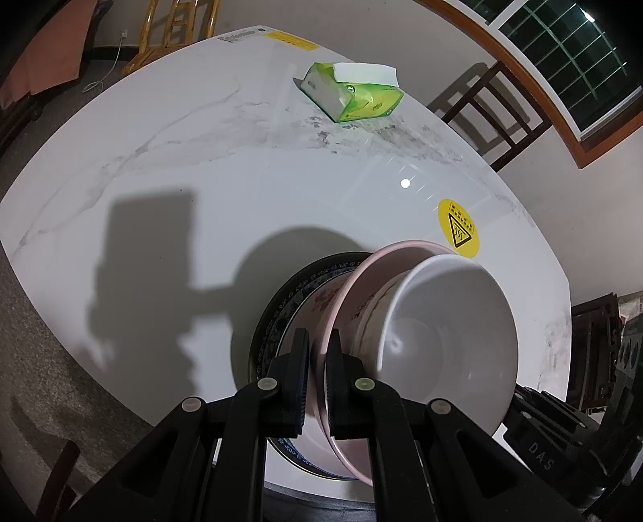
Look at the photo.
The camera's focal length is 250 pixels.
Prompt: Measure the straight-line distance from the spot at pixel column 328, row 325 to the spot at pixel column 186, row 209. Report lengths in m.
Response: ~0.175 meters

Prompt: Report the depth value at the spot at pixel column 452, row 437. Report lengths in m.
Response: ~0.049 meters

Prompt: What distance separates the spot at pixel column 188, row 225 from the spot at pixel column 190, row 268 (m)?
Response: ~0.040 meters

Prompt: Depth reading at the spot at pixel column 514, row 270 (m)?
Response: ~0.371 meters

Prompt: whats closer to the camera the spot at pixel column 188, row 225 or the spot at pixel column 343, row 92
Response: The spot at pixel column 188, row 225

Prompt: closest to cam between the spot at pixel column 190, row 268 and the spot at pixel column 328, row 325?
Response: The spot at pixel column 328, row 325

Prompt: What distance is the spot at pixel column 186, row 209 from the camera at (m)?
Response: ~0.197 meters

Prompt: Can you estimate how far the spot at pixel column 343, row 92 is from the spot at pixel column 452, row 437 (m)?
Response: ~0.356 meters

